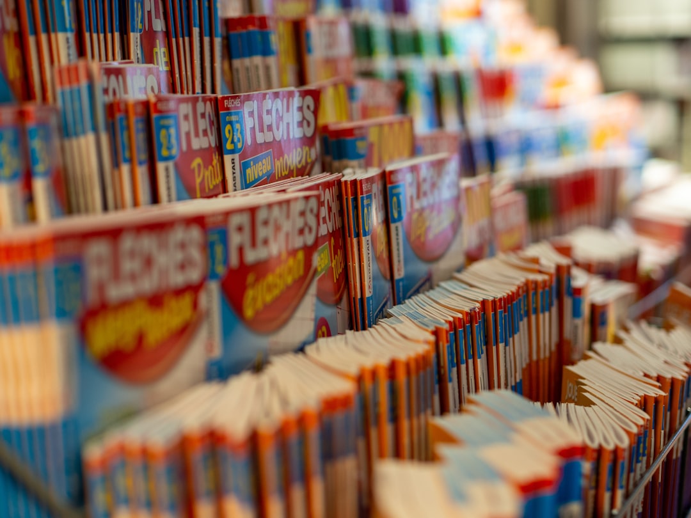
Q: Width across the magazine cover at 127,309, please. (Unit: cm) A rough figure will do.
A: about 13 cm
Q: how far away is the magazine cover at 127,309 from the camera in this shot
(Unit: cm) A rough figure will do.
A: about 78 cm
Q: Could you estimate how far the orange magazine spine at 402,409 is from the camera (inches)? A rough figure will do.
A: about 35 in
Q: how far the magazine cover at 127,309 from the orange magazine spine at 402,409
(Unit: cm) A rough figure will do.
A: about 25 cm
